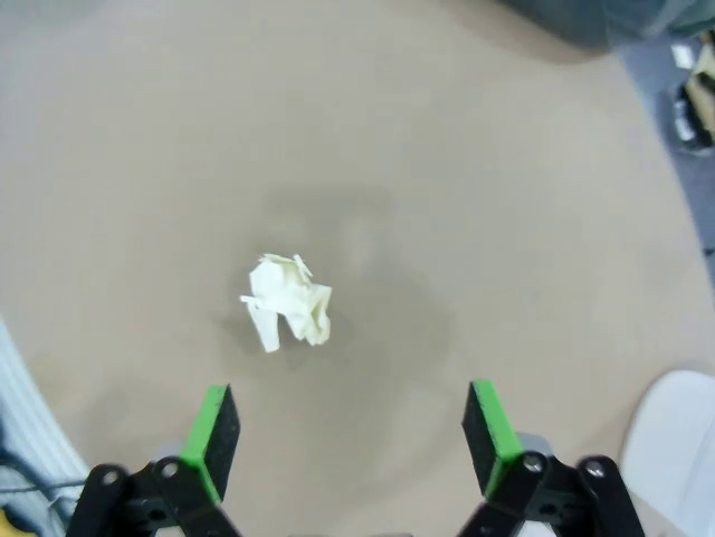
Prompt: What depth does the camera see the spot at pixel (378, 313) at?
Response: Approximately 27.6 centimetres.

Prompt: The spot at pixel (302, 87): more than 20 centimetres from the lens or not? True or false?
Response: True.

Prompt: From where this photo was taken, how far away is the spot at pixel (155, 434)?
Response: Approximately 26.6 centimetres.

